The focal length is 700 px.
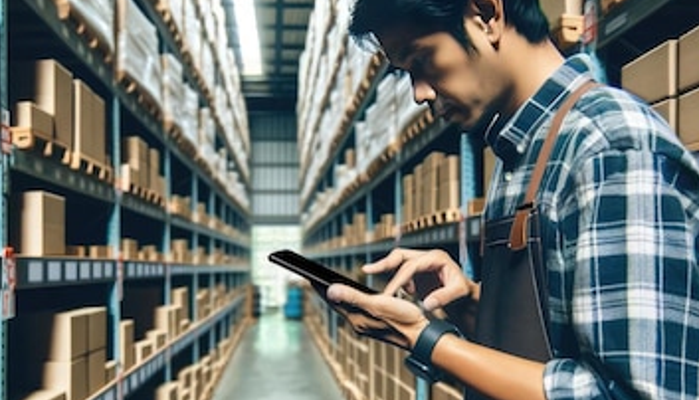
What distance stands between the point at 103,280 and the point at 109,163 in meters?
0.86

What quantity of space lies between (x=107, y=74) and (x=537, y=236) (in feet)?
12.3

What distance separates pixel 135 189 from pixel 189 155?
253 cm

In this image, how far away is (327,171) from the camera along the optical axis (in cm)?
1212

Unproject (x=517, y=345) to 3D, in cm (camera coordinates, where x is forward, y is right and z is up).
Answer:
(112, 28, -24)

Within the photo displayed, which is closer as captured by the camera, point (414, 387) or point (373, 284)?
point (414, 387)

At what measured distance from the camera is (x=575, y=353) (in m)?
1.06

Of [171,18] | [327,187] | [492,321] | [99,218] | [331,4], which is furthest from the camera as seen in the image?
[327,187]

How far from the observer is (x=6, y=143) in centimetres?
275

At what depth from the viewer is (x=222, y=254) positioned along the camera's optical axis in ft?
38.5

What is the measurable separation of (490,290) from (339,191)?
8.42 meters

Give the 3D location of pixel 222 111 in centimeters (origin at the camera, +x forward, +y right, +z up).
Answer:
(1040, -186, 129)

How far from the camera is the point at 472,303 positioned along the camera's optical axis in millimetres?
1579

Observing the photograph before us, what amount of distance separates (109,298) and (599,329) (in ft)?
12.9

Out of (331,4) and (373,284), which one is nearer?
(373,284)

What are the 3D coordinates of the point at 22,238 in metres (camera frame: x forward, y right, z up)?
(3.25, -1.50, -0.18)

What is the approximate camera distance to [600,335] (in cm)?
92

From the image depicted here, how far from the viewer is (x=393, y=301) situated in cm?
117

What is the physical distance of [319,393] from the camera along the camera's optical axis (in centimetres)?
877

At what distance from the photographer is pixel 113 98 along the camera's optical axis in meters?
4.50

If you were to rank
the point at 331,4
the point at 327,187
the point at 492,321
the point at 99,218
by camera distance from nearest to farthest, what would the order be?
the point at 492,321, the point at 99,218, the point at 331,4, the point at 327,187

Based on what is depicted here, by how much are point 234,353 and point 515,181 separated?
1156cm

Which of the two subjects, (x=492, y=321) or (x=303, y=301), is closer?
(x=492, y=321)
